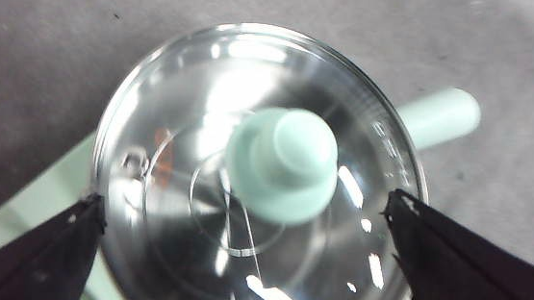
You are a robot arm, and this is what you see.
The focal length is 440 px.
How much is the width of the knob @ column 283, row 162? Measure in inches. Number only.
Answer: 1.8
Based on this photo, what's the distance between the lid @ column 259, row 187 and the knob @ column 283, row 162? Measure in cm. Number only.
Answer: 2.0
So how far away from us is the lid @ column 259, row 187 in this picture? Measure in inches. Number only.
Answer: 6.9
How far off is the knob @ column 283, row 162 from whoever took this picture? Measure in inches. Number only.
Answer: 6.4
